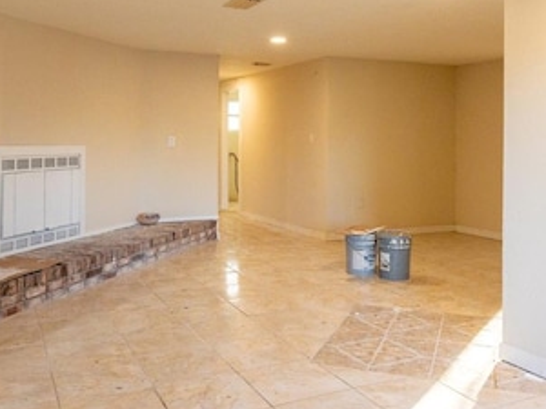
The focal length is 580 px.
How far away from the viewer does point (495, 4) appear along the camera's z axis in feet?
13.6

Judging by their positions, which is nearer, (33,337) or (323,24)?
(33,337)

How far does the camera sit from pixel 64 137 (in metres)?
5.42

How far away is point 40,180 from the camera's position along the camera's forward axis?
5183 millimetres

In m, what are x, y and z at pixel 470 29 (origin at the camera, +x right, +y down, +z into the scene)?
(1.81, -1.61, 5.15)

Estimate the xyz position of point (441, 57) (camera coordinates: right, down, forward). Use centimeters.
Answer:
(205, -181, 688)

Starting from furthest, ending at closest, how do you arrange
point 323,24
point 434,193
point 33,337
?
point 434,193, point 323,24, point 33,337

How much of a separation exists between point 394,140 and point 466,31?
2.34 meters

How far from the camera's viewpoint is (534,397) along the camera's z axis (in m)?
2.94

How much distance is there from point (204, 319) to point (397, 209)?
4.07 metres

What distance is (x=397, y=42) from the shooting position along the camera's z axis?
5894mm

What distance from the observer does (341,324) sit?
13.3ft

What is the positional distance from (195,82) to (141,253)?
2.29 meters

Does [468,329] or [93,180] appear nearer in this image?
[468,329]

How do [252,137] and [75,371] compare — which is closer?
[75,371]

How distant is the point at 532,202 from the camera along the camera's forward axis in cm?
312

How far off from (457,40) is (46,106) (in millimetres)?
4037

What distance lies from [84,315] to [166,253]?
192 cm

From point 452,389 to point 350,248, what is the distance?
8.29ft

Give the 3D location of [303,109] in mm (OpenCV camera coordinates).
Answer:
(389, -1250, 7451)

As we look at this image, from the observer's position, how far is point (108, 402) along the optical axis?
9.38 ft

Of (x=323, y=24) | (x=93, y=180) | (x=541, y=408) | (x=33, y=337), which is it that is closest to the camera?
(x=541, y=408)

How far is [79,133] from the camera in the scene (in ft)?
18.4
